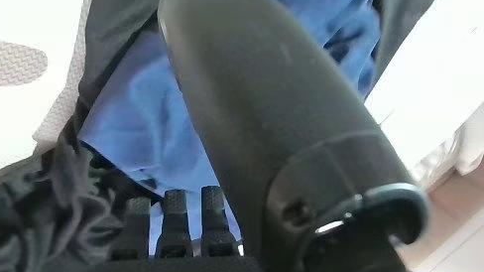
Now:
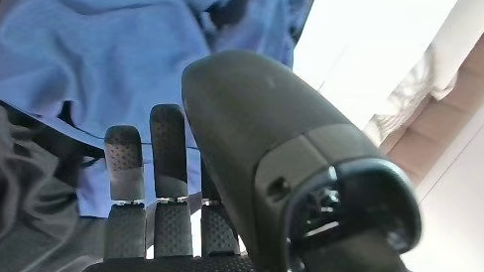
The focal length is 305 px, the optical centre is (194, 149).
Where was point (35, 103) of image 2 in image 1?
[120, 152]
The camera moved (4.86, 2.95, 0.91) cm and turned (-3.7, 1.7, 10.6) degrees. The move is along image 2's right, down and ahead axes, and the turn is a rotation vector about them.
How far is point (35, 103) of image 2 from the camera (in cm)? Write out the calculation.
In image 1: (120, 152)
Lens distortion: small
Without the rotation = (120, 152) rotated by (3.7, -1.7, -10.6) degrees = (110, 147)
Shift in x = 110 − 35 = 75 px
Pixels from centre = 110 − 194 = -84 px
Depth = (focal length × move right − pixels from centre × move ahead) ÷ shift = (305 × 4.86 − (-84) × 0.91) ÷ 75 = (1482.3 − (-76.44)) ÷ 75 = 1558.74 ÷ 75 = 20.8 cm
